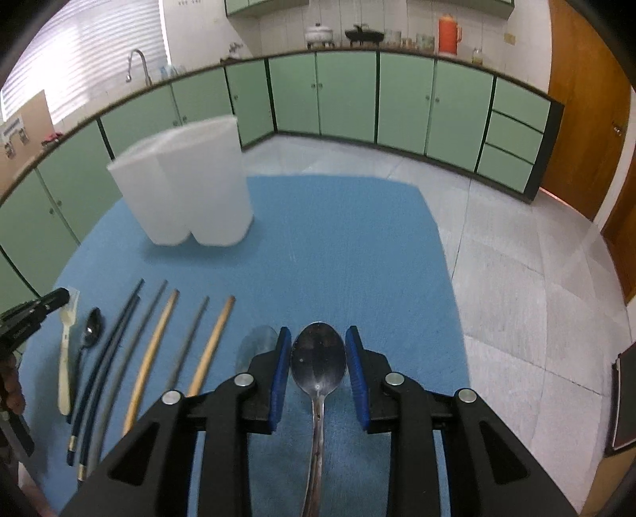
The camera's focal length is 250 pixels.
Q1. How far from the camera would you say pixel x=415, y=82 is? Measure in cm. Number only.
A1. 105.4

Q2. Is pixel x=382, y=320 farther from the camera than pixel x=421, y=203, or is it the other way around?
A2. pixel x=421, y=203

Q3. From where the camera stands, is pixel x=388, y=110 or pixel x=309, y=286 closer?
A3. pixel x=309, y=286

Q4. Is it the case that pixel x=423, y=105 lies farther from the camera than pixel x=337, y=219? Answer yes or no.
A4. Yes.

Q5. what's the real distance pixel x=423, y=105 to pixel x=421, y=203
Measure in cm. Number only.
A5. 137.0

